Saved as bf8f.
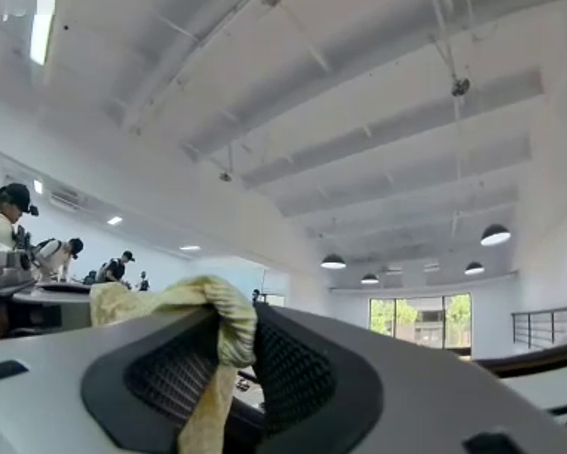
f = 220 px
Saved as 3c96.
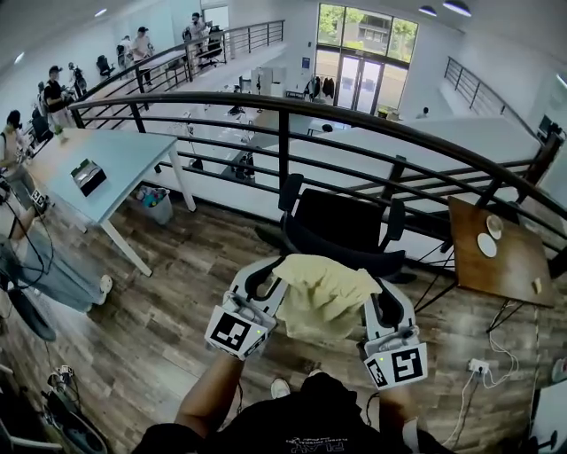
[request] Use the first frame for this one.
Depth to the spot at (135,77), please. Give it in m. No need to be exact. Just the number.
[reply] 2.2
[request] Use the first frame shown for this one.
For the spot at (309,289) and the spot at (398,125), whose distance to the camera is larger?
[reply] spot at (309,289)
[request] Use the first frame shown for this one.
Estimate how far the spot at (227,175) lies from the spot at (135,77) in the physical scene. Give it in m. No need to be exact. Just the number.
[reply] 2.0
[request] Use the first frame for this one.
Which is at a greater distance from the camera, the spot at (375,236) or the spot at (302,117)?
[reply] spot at (375,236)
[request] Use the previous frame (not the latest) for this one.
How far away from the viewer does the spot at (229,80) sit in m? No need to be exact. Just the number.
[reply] 2.5
